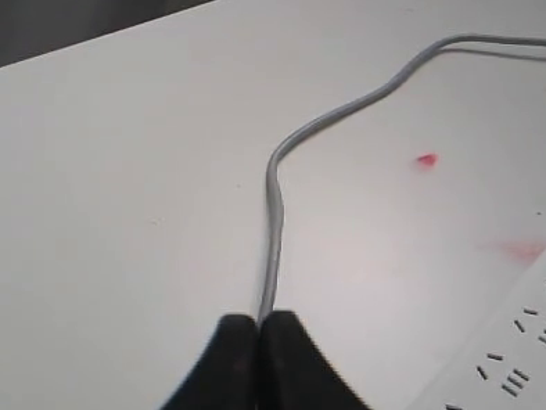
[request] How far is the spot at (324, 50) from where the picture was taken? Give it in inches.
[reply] approximately 25.3 inches
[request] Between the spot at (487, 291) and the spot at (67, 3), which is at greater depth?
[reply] the spot at (67, 3)
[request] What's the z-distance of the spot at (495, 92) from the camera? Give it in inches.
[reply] approximately 24.1 inches
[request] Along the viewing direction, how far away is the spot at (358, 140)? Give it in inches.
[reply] approximately 21.0 inches
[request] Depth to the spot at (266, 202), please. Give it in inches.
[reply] approximately 18.4 inches
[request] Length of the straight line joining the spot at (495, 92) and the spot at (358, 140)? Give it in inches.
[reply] approximately 6.3 inches
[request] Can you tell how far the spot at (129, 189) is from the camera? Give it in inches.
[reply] approximately 18.6 inches
